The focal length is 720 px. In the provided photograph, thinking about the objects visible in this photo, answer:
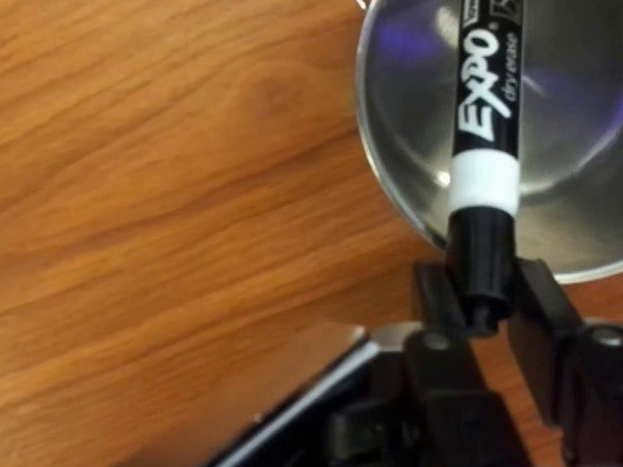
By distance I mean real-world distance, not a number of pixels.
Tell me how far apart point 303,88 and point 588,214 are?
0.100 metres

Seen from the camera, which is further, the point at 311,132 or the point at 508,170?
the point at 311,132

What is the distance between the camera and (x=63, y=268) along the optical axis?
0.265 meters

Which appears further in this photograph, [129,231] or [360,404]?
[129,231]

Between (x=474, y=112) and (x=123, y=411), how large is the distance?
0.605ft

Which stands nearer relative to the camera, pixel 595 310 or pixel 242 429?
pixel 242 429

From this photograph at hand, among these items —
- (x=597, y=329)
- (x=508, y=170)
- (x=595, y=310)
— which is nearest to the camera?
(x=597, y=329)

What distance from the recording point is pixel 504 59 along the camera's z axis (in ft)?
0.585

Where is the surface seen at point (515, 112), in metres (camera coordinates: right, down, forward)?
(0.051, -0.030, 0.175)

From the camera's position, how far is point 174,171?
252 millimetres

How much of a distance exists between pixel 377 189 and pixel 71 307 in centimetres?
11.9

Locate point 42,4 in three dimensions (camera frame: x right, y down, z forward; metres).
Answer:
(-0.085, -0.073, 0.236)

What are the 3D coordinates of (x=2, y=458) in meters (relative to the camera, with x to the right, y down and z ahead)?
(-0.120, 0.088, 0.291)

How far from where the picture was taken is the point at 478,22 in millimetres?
183

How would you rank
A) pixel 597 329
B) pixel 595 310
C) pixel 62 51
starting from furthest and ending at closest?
pixel 595 310, pixel 62 51, pixel 597 329

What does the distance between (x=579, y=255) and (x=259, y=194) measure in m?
0.111

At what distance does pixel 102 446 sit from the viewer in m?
0.289

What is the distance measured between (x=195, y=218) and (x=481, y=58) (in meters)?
0.121

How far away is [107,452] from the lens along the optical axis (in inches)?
11.40

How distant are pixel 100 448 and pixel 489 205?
0.648ft

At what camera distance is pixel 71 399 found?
282mm

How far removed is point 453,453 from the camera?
90mm

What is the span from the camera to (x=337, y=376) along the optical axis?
11.5 cm
